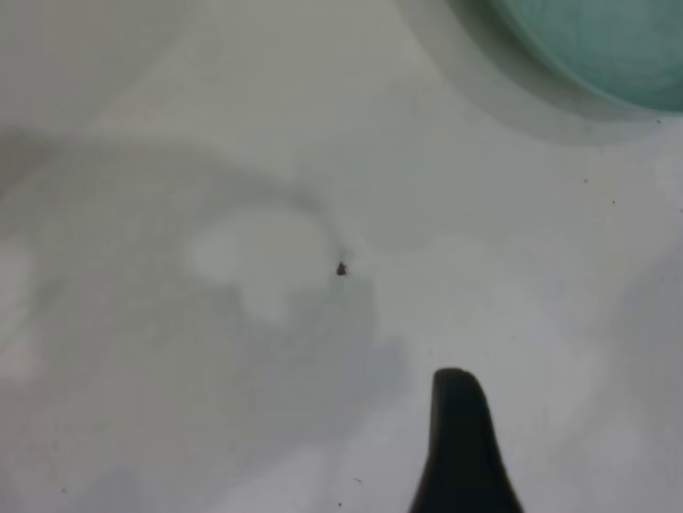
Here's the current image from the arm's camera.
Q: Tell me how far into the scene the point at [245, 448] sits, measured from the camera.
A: Around 24.5 cm.
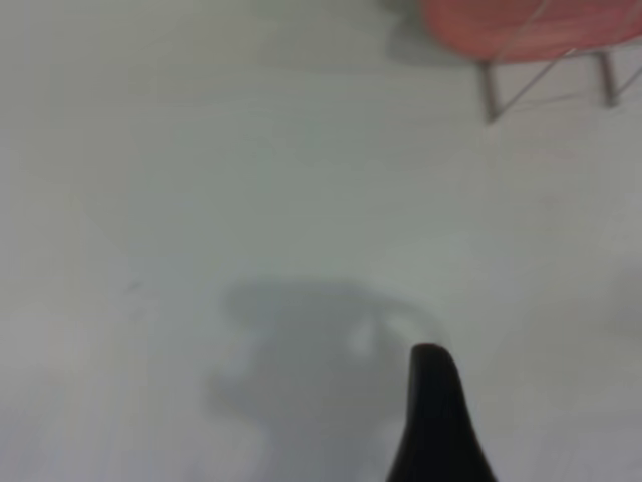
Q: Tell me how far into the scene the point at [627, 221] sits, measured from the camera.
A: Around 43.9 cm.
